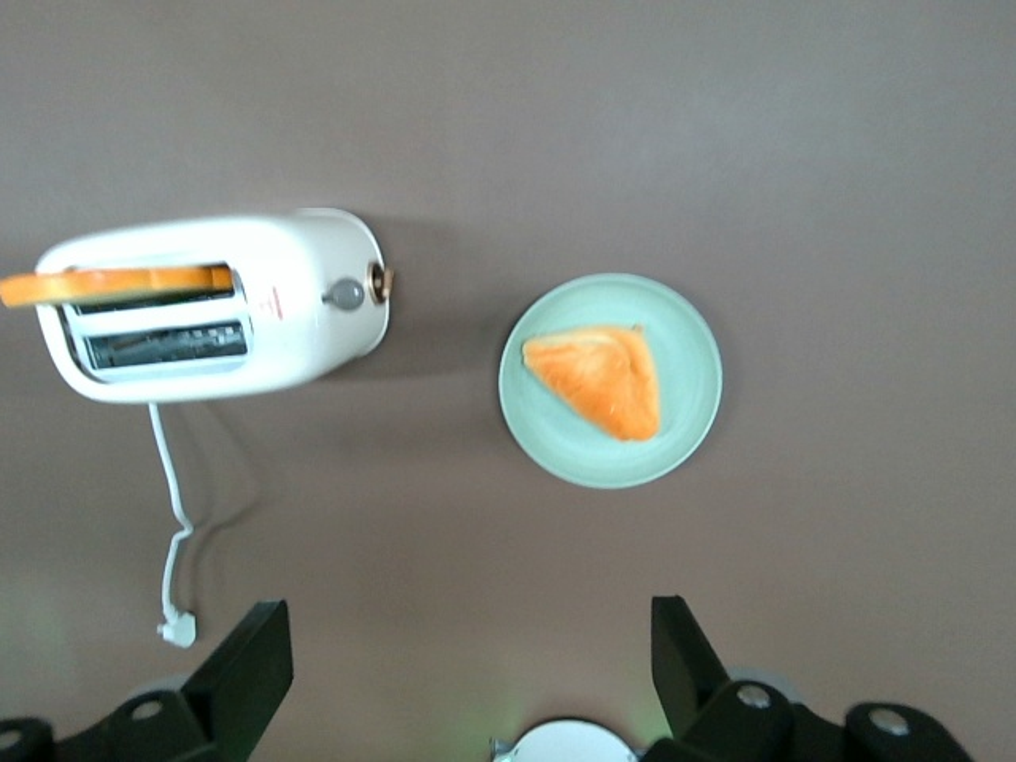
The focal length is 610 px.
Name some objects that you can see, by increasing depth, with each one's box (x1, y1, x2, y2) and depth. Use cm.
toast slice: [0, 265, 233, 308], 37.4 cm
white toaster: [37, 210, 392, 403], 42.6 cm
toast slice: [522, 325, 660, 441], 53.6 cm
light green plate: [498, 273, 722, 489], 55.6 cm

